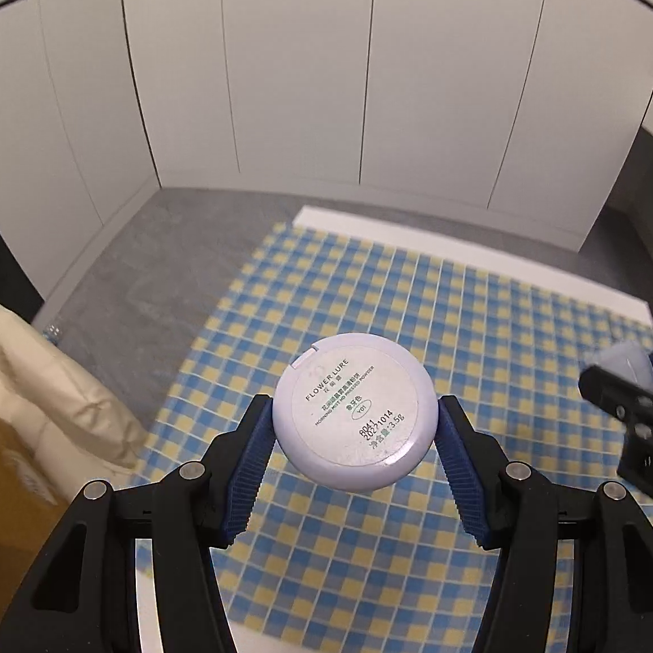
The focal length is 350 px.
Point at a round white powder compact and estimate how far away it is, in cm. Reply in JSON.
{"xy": [356, 409], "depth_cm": 10.7}
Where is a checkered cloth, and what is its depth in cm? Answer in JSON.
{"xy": [381, 575], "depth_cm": 20.4}
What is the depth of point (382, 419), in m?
0.106
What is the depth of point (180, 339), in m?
0.857
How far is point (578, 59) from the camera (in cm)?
63.3
